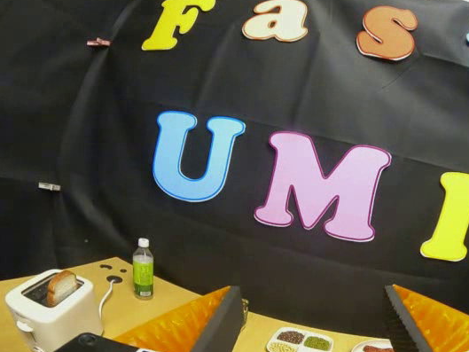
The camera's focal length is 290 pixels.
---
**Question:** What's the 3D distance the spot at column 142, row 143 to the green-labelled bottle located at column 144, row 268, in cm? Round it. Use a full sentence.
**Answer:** The estimated distance from the green-labelled bottle located at column 144, row 268 to the spot at column 142, row 143 is 50 centimeters.

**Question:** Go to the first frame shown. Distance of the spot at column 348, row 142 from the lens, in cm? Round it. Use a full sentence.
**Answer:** The image puts the spot at column 348, row 142 at a depth of 75 centimeters.

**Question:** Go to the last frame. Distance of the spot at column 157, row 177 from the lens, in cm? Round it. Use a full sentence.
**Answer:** The range from the camera to the spot at column 157, row 177 is 98 centimeters.

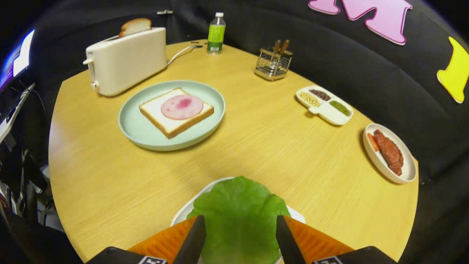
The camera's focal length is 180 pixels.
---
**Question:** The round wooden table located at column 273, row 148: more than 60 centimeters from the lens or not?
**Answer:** No

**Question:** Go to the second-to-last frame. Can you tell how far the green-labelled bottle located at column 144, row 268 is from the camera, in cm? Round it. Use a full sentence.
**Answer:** The camera is separated from the green-labelled bottle located at column 144, row 268 by 76 centimeters.

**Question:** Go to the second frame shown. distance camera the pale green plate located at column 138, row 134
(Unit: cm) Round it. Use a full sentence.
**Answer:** The pale green plate located at column 138, row 134 is at a depth of 26 centimeters.

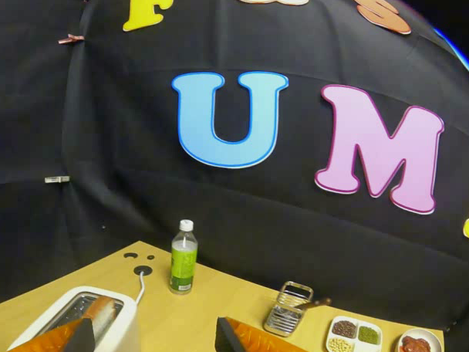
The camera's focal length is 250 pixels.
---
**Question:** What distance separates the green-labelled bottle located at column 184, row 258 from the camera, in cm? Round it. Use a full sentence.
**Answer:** Seen from the camera, the green-labelled bottle located at column 184, row 258 lies at a depth of 53 centimeters.

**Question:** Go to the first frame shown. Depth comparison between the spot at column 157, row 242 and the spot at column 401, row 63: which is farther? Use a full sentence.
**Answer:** Between the spot at column 157, row 242 and the spot at column 401, row 63, the more distant from the lens is the spot at column 157, row 242.

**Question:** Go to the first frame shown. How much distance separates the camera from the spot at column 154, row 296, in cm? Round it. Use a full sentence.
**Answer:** The spot at column 154, row 296 appears at a camera distance of 79 centimeters.

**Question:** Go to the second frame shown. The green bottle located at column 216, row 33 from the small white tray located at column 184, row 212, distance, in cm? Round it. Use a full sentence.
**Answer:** The segment joining the green bottle located at column 216, row 33 and the small white tray located at column 184, row 212 has a length of 65 centimeters.

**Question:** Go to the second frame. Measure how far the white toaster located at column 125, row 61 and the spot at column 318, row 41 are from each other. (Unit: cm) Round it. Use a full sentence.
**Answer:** The distance of the white toaster located at column 125, row 61 from the spot at column 318, row 41 is about 60 centimeters.

